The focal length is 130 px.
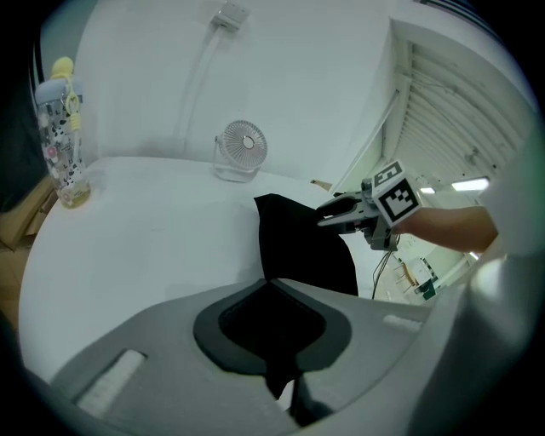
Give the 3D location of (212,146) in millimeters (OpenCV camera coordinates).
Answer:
(-219, -265, 436)

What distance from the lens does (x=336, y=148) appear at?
102.4cm

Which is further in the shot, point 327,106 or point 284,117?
point 327,106

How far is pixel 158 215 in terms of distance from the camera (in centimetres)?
19.0

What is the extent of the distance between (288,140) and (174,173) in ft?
1.906

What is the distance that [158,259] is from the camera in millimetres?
143

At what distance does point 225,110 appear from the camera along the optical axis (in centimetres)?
36.6

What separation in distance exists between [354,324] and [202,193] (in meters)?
0.332

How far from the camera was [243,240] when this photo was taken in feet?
0.789

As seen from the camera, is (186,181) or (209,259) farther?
(186,181)

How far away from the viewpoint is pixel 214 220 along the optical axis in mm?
244

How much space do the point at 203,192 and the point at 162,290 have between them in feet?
0.762

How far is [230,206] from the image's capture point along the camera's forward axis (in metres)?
0.296

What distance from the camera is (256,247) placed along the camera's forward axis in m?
0.241

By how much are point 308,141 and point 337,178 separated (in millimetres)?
1050

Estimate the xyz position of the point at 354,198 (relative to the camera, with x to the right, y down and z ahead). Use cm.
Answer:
(17.6, -3.5, 23.7)

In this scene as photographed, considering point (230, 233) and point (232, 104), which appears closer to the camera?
point (230, 233)
